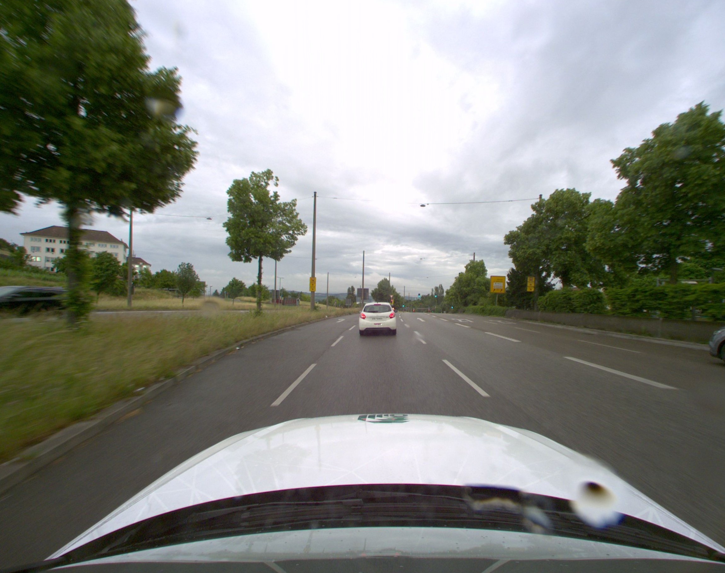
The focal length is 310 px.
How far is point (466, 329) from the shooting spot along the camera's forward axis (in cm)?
1515

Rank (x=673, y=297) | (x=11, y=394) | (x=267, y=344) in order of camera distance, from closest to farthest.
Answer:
1. (x=11, y=394)
2. (x=267, y=344)
3. (x=673, y=297)

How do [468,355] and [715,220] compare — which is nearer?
[468,355]

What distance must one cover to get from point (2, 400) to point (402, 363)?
624 centimetres

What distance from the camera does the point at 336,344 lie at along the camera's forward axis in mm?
10886

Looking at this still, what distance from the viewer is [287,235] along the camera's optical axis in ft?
62.9

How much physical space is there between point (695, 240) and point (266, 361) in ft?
63.3

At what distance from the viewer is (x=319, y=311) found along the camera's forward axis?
30375 millimetres

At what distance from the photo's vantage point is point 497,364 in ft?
23.1

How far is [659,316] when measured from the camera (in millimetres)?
13172

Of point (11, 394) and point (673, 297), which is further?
point (673, 297)

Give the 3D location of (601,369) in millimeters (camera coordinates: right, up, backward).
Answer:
(5227, -1791, -6317)

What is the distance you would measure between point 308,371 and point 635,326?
15.7 meters

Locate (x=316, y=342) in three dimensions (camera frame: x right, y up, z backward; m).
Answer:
(-1.74, -2.10, -11.69)

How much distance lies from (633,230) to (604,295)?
4097 mm

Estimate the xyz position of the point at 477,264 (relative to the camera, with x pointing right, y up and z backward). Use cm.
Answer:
(2044, 381, -5330)

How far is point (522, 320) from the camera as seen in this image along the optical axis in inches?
941

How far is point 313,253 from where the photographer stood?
30.2 m

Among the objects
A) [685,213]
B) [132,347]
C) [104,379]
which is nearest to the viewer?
[104,379]

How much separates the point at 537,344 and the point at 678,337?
6.96 meters

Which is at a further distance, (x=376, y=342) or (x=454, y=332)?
(x=454, y=332)

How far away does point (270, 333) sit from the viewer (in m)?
14.0

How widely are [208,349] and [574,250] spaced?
24818mm
